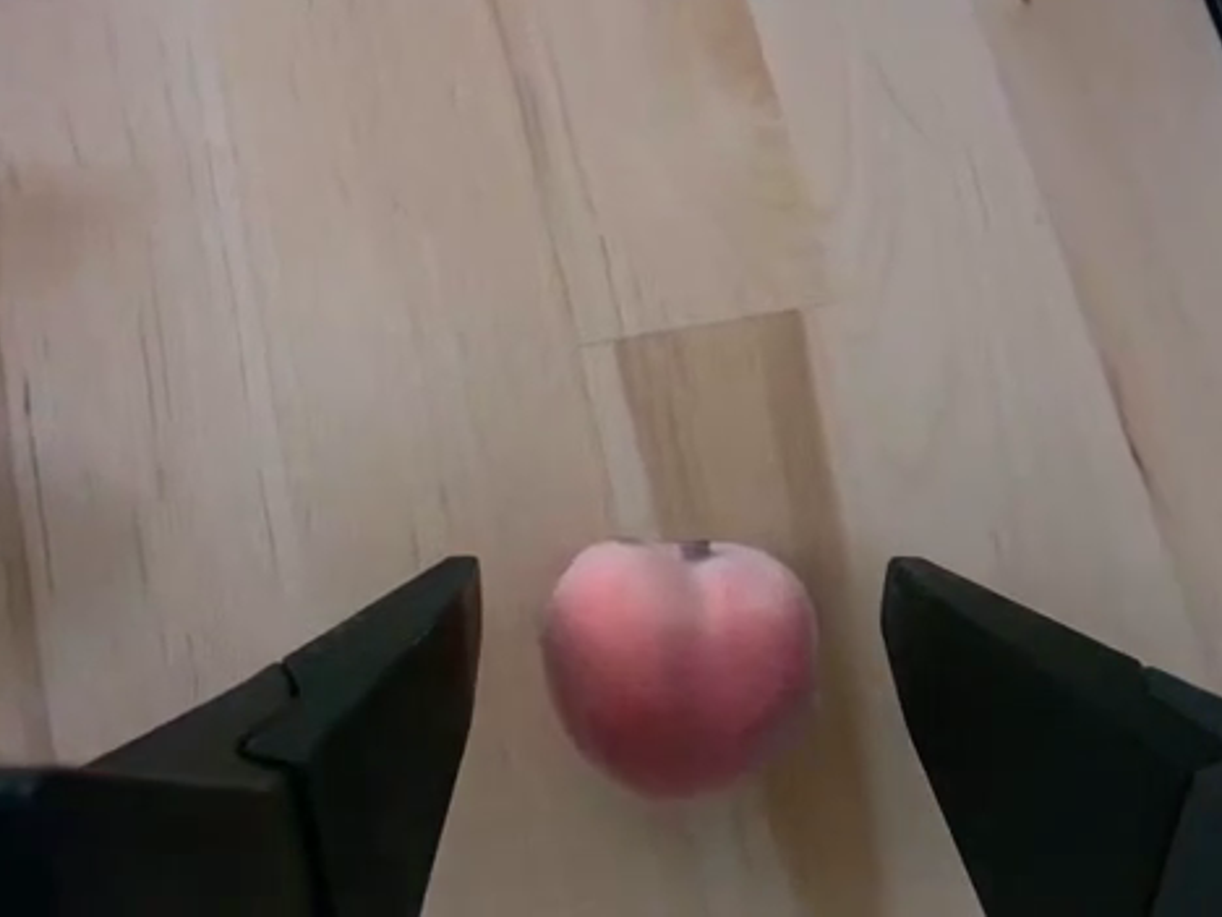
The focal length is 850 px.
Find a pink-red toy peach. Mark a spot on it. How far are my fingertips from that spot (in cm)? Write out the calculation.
Where the fingertips would meet: at (700, 603), depth ~ 11.0 cm
Pink-red toy peach: at (680, 662), depth ~ 9.8 cm
Forward = object depth - fingertip depth = 9.8 - 11.0 = -1.2 cm
Right of the fingertips ~ -0.3 cm
Down from the fingertips ~ 0.5 cm
Distance = sqrt(forward**2 + right**2 + down**2) = sqrt((-1.2)**2 + (-0.3)**2 + 0.5**2) = 1.3 cm
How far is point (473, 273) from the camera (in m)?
0.128
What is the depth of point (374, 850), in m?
0.072
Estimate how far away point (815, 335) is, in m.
0.136
